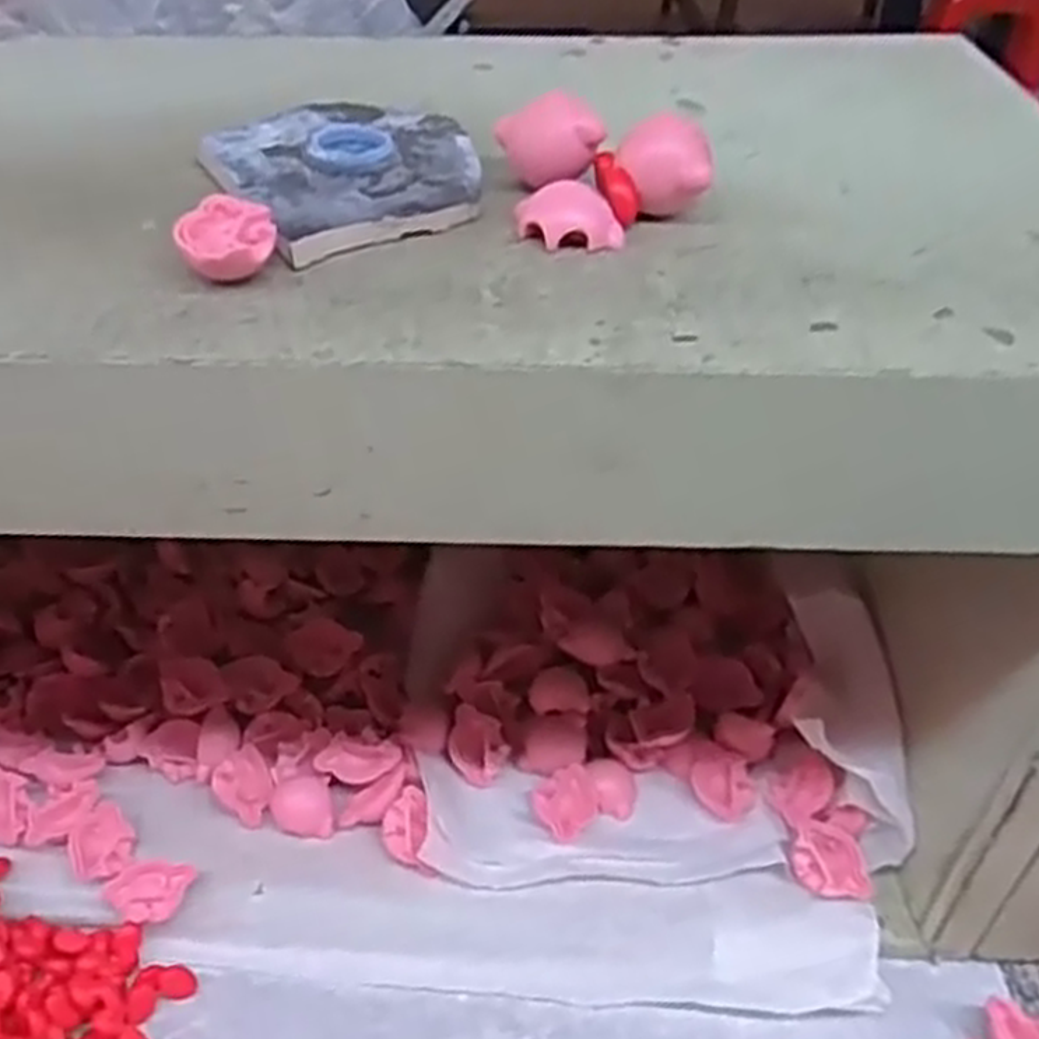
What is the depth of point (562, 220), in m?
0.33
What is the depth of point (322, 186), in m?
0.36
